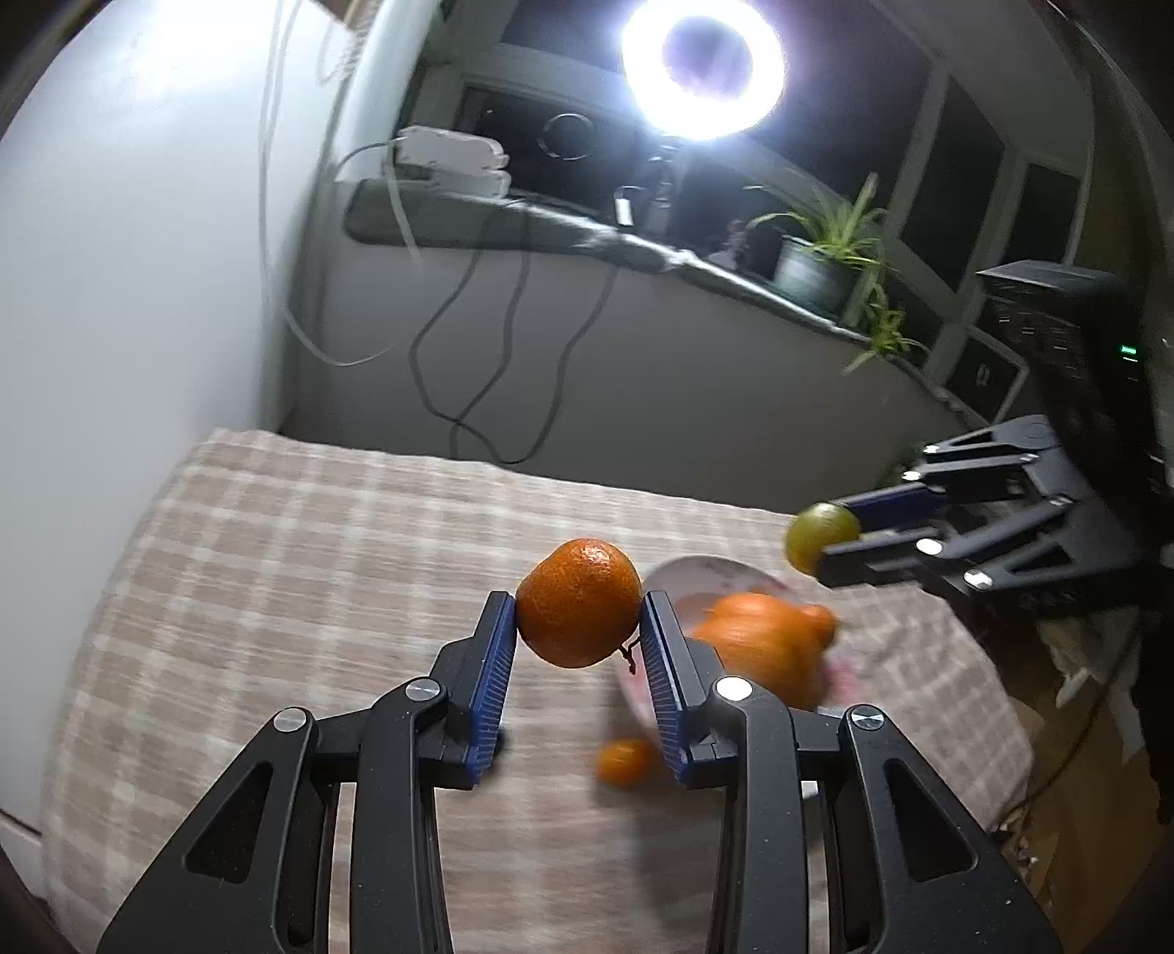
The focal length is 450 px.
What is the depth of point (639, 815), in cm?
17.7
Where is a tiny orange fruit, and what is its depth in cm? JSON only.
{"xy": [626, 760], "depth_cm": 18.7}
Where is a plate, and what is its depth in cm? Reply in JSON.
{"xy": [689, 575], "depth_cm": 29.5}
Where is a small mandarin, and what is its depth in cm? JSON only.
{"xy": [577, 603], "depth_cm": 11.1}
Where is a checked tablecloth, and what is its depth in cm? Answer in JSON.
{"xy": [293, 587], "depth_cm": 21.8}
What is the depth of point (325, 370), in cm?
53.4
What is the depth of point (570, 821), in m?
0.168
